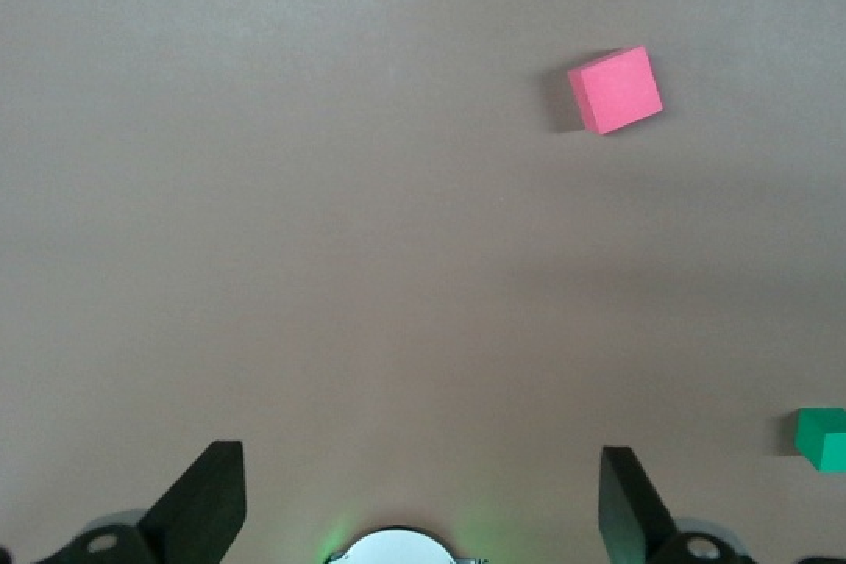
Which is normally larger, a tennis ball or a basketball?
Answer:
A basketball
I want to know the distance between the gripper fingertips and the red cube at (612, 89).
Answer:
Approximately 0.441 m
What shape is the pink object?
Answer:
A cube
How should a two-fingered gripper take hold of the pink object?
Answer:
Squeeze two opposite sides
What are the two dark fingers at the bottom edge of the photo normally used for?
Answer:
They are normally used for gripping and holding objects.
